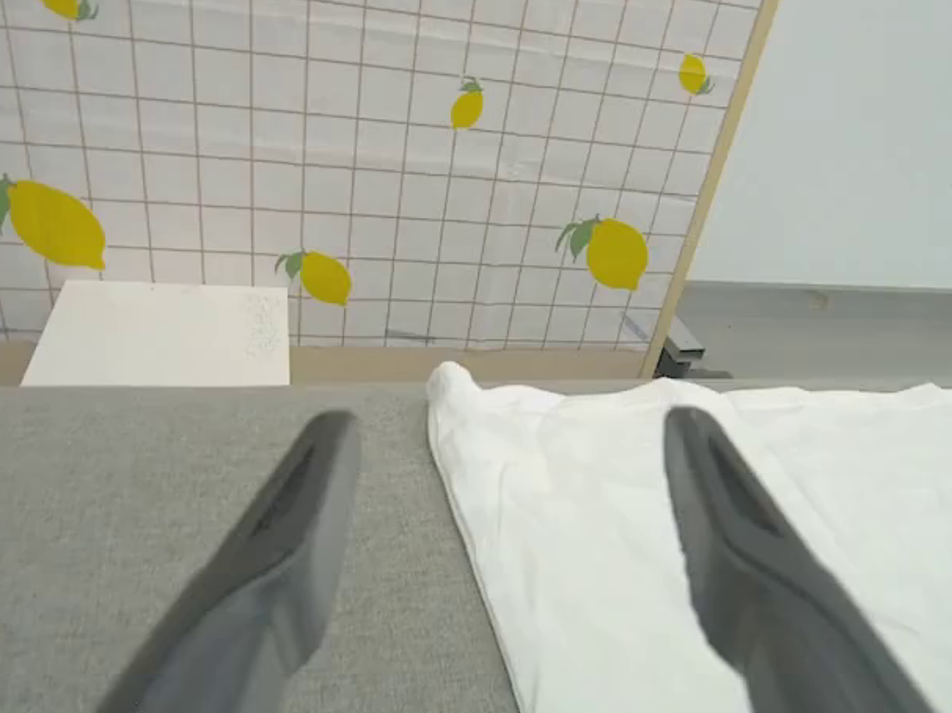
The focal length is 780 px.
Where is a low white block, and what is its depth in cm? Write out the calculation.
Position in the image: (159, 335)
Edge pixels: (43, 332), (288, 334)
Apparent size = √((288 − 43)² + (334 − 332)²) = 245 px
Physical size ≈ 22.5 cm
Distance from the camera = focal length × physical size / apparent size = 780 × 22.5 / 245 = 71.6 cm
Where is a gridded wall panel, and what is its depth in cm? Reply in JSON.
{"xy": [104, 79], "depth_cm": 68.4}
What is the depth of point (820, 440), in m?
0.377
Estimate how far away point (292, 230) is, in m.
0.808
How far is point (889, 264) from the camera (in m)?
1.250
